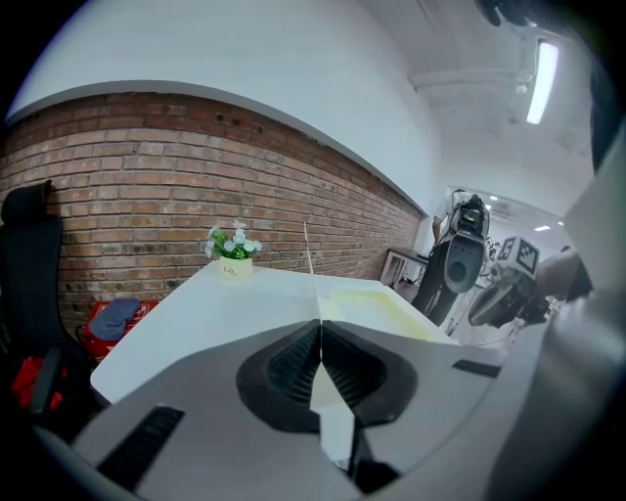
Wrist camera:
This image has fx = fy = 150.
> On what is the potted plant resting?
On the white table.
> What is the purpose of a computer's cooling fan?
A cooling fan moves air through the computer to carry heat away from its components.
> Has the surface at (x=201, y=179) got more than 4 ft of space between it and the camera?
no
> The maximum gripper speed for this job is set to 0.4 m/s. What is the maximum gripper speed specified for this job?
0.4 m/s.
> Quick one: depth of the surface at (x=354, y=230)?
4.2 ft
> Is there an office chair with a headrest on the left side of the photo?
Yes, a black office chair with a headrest is visible on the left.
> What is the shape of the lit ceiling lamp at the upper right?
The lamp has a long, narrow, bar-like shape.
